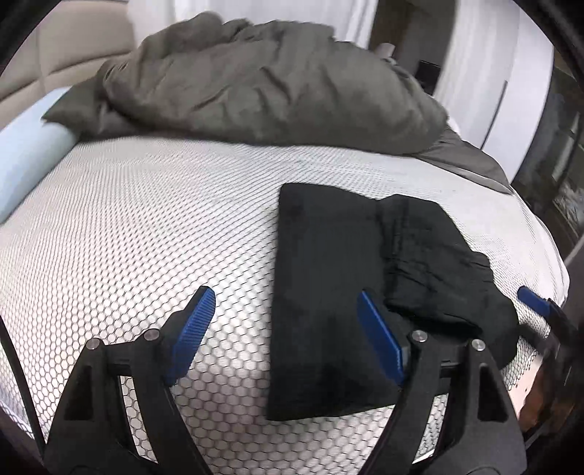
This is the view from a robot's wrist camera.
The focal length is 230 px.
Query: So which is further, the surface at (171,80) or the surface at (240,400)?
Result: The surface at (171,80)
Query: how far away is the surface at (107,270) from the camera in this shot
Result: 6.8 inches
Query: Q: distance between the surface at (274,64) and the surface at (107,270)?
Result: 19.8 inches
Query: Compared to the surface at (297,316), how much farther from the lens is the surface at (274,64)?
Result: 10.0 inches
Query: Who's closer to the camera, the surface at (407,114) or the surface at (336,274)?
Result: The surface at (336,274)
